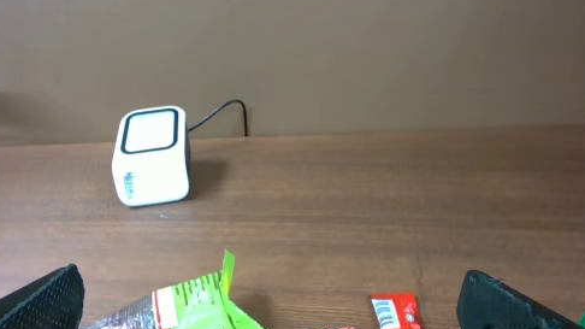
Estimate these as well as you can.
(1) The surface at (441, 104) — depth? Use centimeters. A rough figure will do. Reply in plain English.
Solution: Maybe 60 cm.
(2) Report the point-to-point distance between the surface at (311, 163) and the surface at (456, 228). Use centimeters. A rough figure will do. Reply in plain English.
Solution: Close to 21 cm.
(3) Estimate how far from the lens the surface at (184, 23) is. Use centimeters. A rough figure will do. Reply in plain English.
Solution: Maybe 56 cm.
(4) how far away is the surface at (69, 87) from the camera in this shot
Use centimeters. A rough figure will do. Reply in plain English.
Solution: It's roughly 63 cm from the lens.
